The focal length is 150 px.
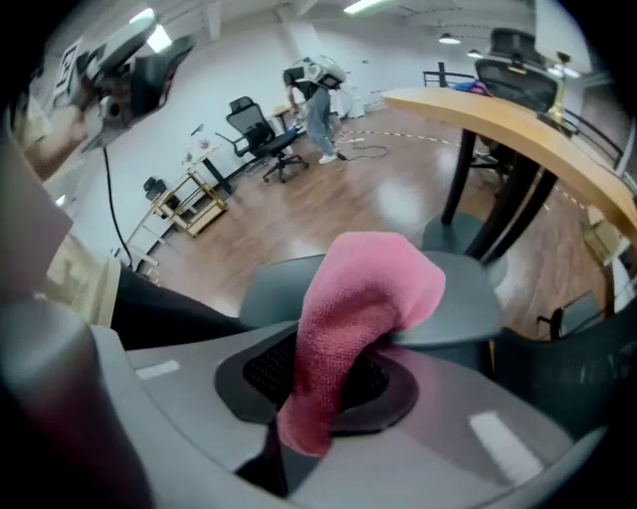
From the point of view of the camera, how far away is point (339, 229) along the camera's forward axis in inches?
40.78

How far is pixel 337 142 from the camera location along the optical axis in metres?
1.99

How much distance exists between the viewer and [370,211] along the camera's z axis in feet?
3.40

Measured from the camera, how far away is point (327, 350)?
0.07 m

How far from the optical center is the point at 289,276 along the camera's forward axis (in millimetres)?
141

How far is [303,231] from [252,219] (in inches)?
28.00

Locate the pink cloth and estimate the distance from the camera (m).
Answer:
(358,307), 0.068 m

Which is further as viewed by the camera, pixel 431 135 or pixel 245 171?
pixel 245 171

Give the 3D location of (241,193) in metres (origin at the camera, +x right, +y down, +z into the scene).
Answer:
(-1.199, -0.863, 2.047)

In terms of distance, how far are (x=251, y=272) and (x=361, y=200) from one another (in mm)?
1023

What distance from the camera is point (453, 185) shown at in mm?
587

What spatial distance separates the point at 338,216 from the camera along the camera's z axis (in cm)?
111.0

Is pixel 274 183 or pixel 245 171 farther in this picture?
pixel 245 171

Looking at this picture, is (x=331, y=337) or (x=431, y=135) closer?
(x=331, y=337)

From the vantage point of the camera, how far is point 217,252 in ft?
4.56

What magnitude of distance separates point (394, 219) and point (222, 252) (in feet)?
5.12

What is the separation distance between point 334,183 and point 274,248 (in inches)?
32.91

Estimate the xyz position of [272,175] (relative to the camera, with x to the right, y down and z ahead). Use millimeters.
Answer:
(-700, -1090, 2002)
